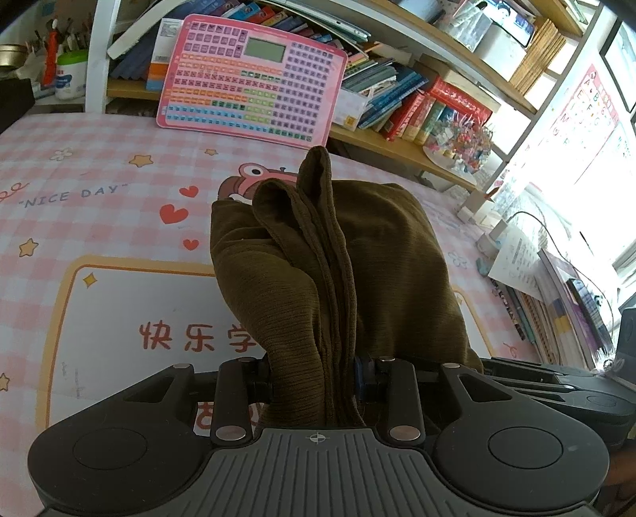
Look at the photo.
please estimate depth for point (165, 178)
(A) 0.577 m
(B) 0.986 m
(C) 0.337 m
C
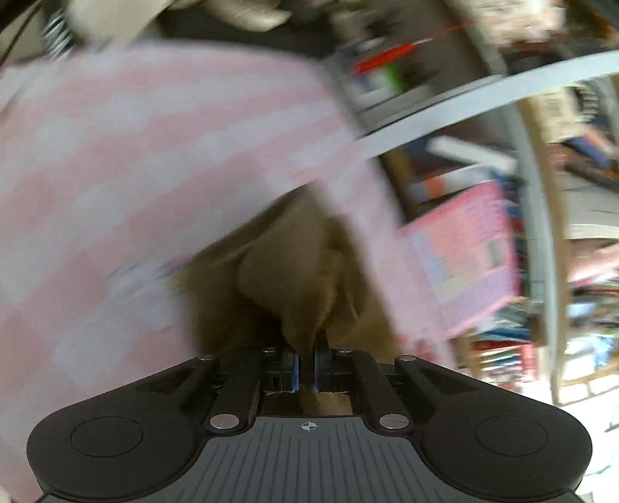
please estimate depth for point (184, 127)
(A) 0.855 m
(B) 0.181 m
(C) 0.394 m
(D) 1.858 m
B
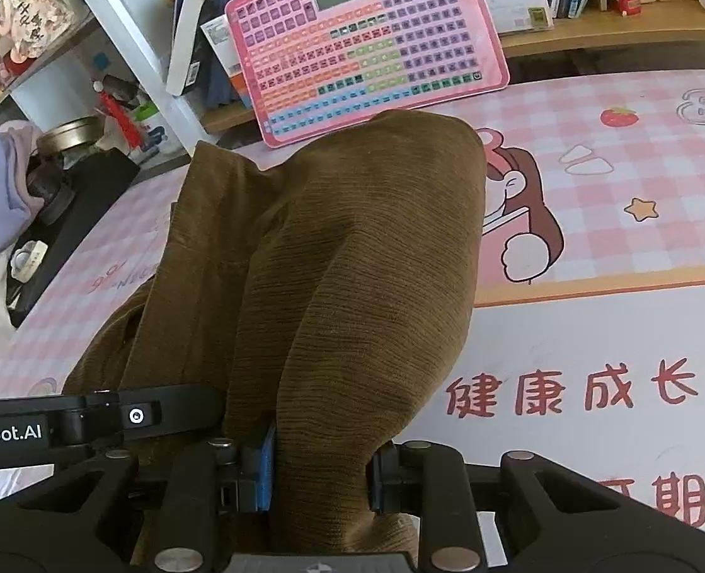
please estimate depth for point (535, 294)
(A) 0.447 m
(B) 0.717 m
(C) 0.278 m
C
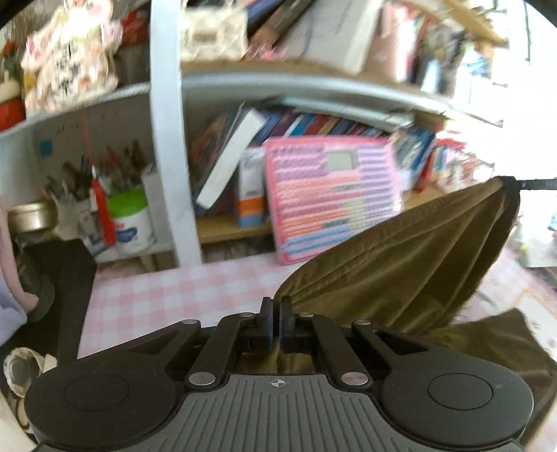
please estimate depth for point (385, 144)
(A) 0.892 m
(B) 0.531 m
B
